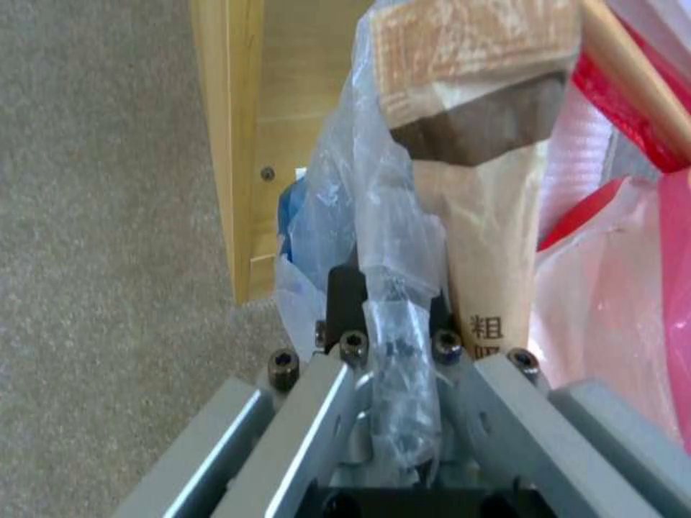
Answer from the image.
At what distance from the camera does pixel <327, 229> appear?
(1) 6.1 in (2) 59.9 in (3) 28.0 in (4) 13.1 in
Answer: 1
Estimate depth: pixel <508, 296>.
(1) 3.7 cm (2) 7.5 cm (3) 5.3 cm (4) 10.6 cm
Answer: 4
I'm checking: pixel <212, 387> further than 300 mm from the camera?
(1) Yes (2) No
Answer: 1
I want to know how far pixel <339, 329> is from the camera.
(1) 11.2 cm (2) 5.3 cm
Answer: 1
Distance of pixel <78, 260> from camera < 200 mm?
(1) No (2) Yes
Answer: 1
